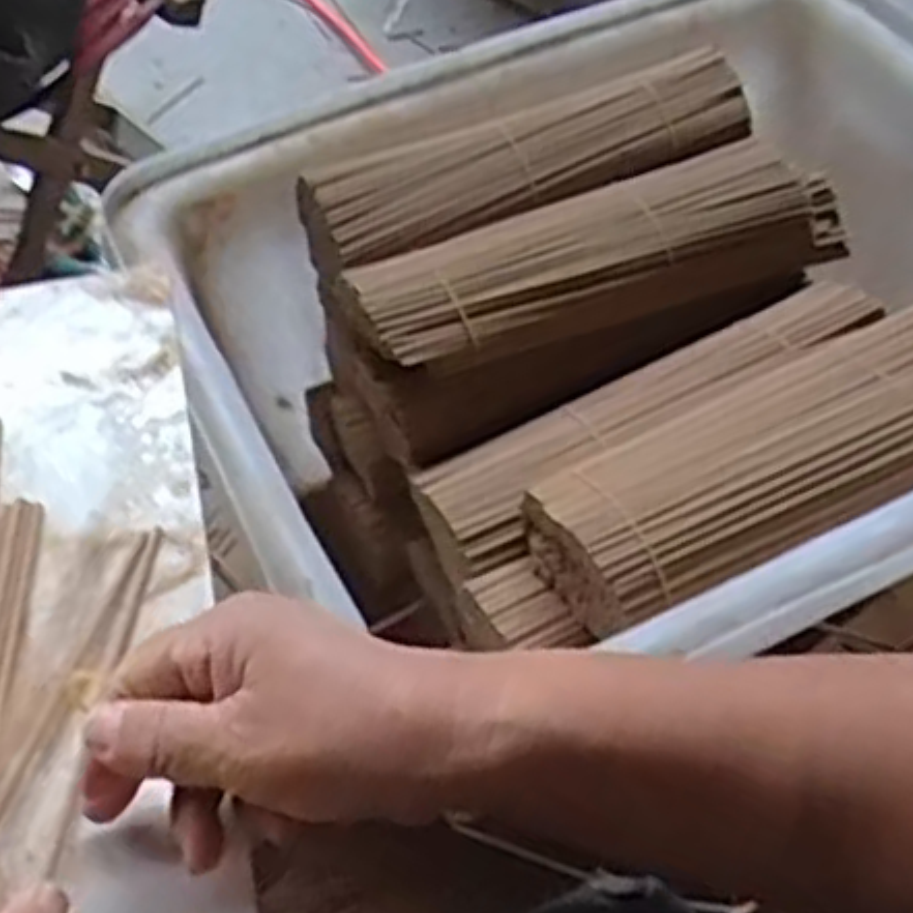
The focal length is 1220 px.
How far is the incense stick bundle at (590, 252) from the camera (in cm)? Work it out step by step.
Endpoints: (351, 326), (826, 184)
Physical span ≈ 32.3 cm
Apparent span = √((826 − 351)² + (326 − 184)²) = 496 px
Distance = focal length × physical span / apparent span = 1220 × 32.3 / 496 = 79.4 cm
